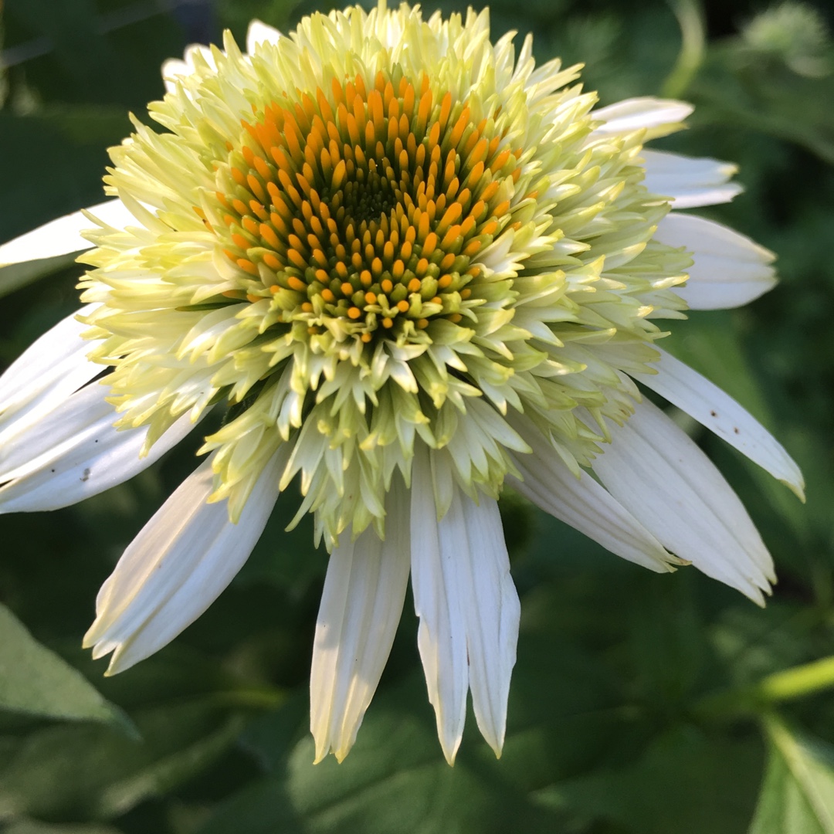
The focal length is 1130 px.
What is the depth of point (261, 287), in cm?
10.5
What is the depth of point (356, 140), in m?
0.113
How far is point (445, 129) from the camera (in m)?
0.113
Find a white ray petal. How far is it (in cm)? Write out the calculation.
Location: (439, 608)
Edges: (418, 448), (454, 761)
Size in pixels = √((454 - 418)² + (761 - 448)²) = 315 px
Real size ≈ 2.8 cm
Distance = focal length × real size / size in pixels = 1130 × 2.8 / 315 = 10.0 cm
